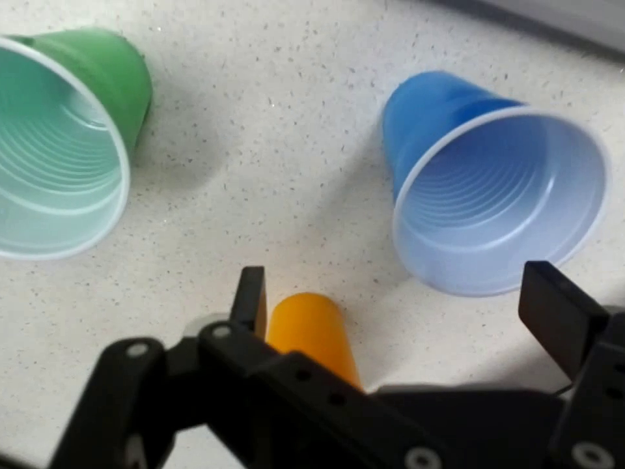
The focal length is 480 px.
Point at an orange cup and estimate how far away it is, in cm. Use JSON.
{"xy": [313, 332], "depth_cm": 32.8}
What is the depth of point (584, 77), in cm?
29.2
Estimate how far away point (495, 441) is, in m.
0.08
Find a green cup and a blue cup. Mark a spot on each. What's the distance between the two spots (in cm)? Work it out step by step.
Green cup: at (14, 143), depth: about 23.7 cm
Blue cup: at (495, 189), depth: about 26.4 cm
Offset in the image plane: about 25.1 cm
Depth offset = 26.4 - 23.7 = 2.7 cm
Distance = sqrt(offset in the image plane^2 + depth offset^2) = sqrt(25.1^2 + 2.7^2) = 25.2 cm
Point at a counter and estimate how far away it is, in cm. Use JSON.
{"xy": [248, 215], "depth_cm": 33.3}
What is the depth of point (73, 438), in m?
0.08
